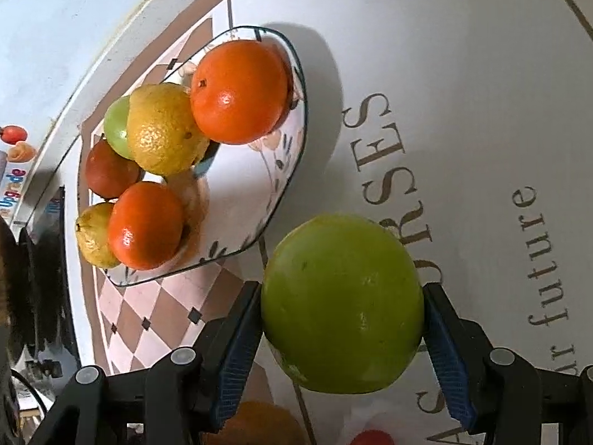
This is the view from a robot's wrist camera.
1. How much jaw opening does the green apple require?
About 4.9 centimetres, judging by the image.
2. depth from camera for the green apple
Its depth is about 9.0 centimetres.
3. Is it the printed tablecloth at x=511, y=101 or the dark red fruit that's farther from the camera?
The dark red fruit is the farther one.
